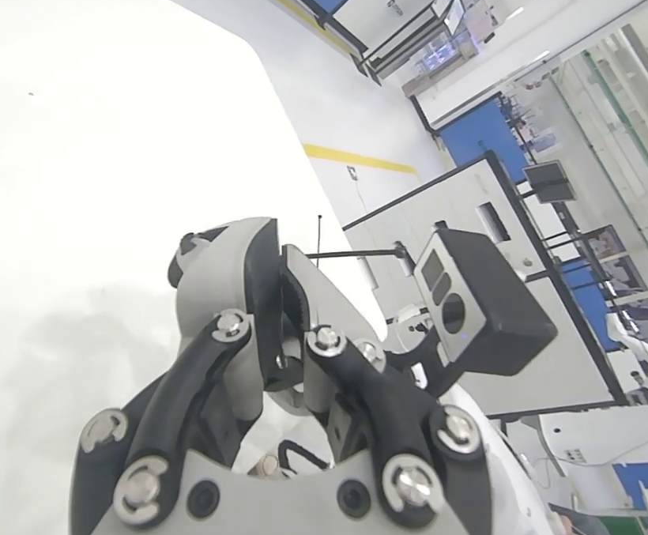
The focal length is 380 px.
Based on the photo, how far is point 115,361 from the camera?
0.820ft

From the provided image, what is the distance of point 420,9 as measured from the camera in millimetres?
3316

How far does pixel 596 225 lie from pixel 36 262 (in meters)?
4.680

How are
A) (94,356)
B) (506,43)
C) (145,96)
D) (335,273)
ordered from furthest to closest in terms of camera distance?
(506,43) → (335,273) → (145,96) → (94,356)

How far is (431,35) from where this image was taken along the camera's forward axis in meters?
3.382

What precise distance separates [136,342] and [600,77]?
470.5 centimetres

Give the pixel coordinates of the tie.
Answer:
[355, 254]

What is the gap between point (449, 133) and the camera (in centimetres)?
417.6

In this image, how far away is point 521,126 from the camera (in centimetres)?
393.2

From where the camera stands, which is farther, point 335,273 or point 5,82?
point 335,273

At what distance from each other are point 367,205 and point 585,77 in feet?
9.721

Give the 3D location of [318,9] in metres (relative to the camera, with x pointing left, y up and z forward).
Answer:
(0.040, 2.086, 2.810)

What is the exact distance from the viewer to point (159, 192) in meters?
0.334

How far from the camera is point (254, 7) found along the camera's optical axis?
6.780ft

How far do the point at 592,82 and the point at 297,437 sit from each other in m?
4.589

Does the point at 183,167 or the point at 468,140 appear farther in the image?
the point at 468,140

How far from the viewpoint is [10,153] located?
230 millimetres

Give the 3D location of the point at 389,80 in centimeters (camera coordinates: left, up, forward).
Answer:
(-71.5, 203.8, 394.6)
